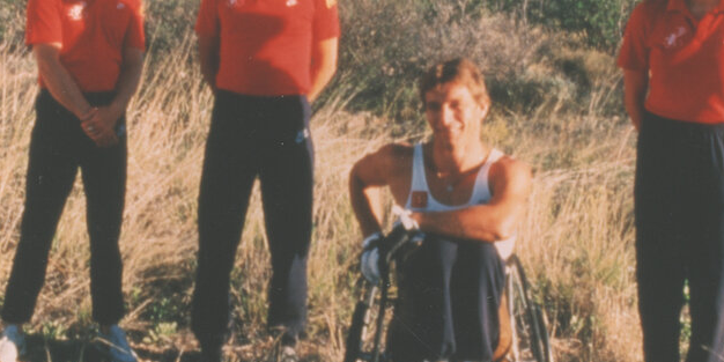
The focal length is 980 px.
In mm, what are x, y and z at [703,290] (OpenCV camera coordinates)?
(1232, 396, 3588)

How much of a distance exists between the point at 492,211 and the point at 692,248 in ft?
3.17

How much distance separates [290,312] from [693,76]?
1805mm

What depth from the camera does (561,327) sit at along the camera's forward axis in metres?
4.69

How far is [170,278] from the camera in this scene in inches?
199

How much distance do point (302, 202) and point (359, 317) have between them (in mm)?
890

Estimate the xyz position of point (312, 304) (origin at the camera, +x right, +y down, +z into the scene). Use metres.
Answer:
(-0.24, 0.60, 4.76)

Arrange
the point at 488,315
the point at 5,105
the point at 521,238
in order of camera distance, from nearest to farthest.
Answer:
1. the point at 488,315
2. the point at 521,238
3. the point at 5,105

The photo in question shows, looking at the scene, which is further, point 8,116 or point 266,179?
point 8,116

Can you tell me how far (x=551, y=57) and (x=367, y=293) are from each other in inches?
299

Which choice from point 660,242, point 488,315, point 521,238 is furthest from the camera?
point 521,238

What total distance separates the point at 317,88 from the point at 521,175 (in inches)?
46.2

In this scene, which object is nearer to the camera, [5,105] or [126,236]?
[126,236]

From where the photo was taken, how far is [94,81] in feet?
12.5

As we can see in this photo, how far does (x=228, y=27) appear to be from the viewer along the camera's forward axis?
12.5ft

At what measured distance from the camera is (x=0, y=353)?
403 cm

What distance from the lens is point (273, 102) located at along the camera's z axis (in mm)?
3796

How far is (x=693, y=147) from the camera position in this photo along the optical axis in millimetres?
3453

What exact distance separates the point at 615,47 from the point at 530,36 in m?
1.30

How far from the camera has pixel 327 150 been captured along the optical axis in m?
6.29

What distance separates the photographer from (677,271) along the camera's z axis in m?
3.65

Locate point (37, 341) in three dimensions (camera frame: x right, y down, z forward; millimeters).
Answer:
(-1480, 734, 4425)

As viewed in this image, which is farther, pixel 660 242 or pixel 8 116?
pixel 8 116
